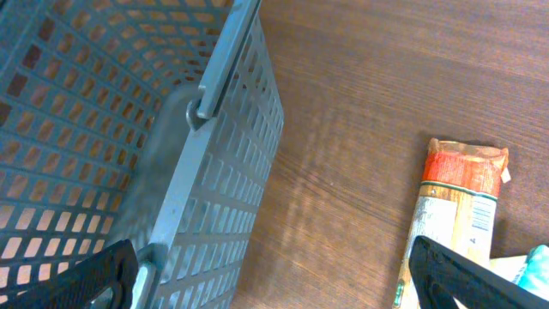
Query: How far do I shift left or right to line up with the grey perforated basket located at [141, 117]?
Result: left by 217 mm
Query: Where along the depth axis is the grey perforated basket located at [141, 117], counting from the camera?
Result: about 450 mm
